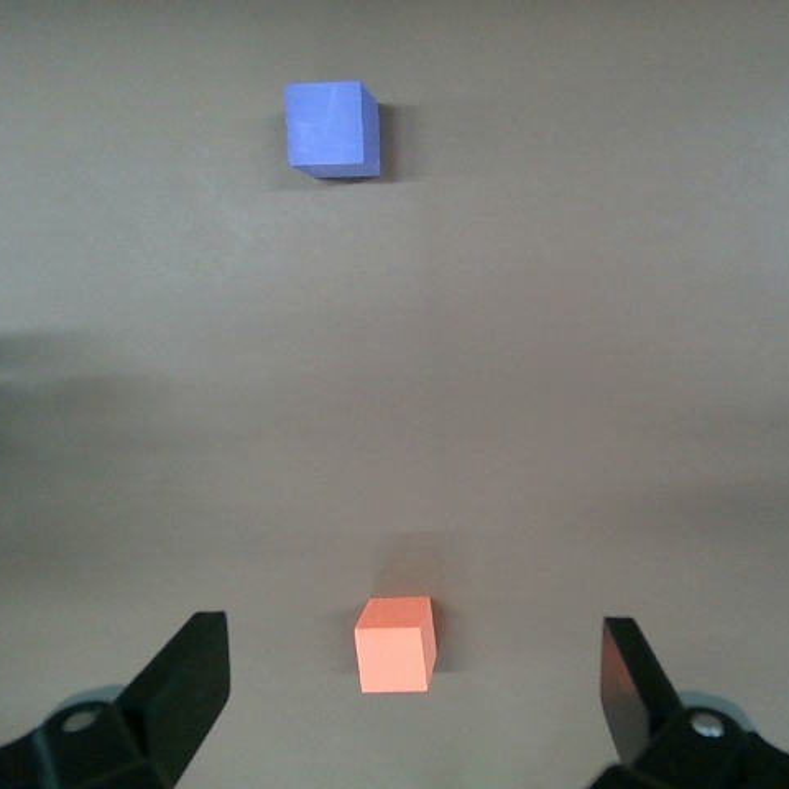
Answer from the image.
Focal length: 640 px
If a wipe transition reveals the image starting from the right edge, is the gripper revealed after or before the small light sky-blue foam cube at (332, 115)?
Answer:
Before
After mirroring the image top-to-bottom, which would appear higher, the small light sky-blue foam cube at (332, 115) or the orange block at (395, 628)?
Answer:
The orange block
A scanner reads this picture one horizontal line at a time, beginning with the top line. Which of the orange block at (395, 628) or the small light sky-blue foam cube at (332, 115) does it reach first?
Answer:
The small light sky-blue foam cube
